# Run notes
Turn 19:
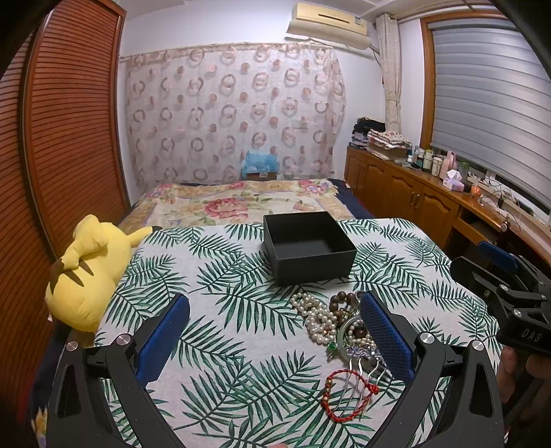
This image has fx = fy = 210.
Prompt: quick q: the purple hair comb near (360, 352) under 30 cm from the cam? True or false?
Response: true

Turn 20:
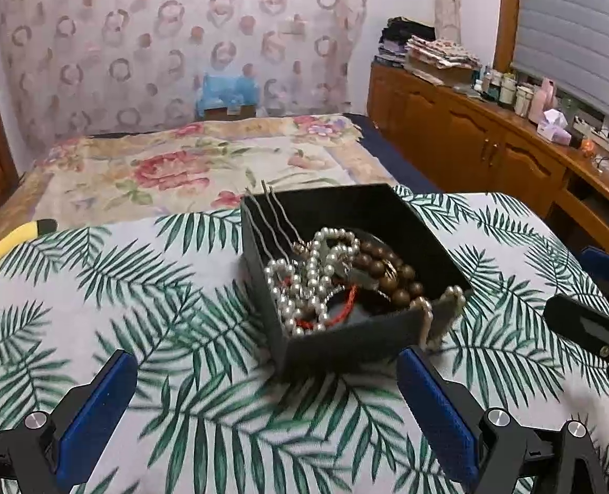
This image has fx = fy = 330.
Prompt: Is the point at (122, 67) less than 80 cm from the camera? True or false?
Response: false

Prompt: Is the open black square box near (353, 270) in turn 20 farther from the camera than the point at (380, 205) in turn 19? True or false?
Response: false

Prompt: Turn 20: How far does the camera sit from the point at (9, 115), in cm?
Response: approx. 129.7 cm

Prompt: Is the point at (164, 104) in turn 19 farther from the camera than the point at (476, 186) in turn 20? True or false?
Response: true

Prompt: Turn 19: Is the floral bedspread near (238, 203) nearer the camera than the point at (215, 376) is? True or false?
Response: false

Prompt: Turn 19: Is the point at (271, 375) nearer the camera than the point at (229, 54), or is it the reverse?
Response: the point at (271, 375)

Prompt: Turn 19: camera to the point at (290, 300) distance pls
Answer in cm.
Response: approx. 29.9 cm

